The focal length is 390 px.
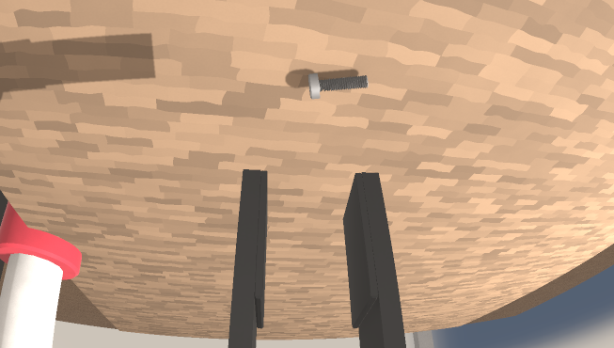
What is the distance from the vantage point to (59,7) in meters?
0.127

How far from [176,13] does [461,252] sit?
14.38 inches

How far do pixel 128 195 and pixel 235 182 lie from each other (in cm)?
7.7

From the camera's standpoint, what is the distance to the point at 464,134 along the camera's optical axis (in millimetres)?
221

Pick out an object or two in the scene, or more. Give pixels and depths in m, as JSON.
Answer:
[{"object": "bolt", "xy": [335, 84], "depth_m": 0.170}]

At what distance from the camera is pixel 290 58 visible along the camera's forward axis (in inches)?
6.51

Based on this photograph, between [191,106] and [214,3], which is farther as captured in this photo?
[191,106]

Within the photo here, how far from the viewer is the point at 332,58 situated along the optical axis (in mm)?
167

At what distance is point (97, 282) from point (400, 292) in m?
0.383

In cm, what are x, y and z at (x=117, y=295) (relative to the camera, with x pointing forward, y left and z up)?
(45.6, 24.4, -16.2)

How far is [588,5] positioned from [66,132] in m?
0.279

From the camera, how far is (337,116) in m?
0.200

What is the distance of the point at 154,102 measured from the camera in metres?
0.179

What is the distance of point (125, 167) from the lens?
0.222 m

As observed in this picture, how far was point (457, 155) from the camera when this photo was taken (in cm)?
23.9

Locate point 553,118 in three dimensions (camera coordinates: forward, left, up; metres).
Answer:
(0.215, -0.156, 0.033)
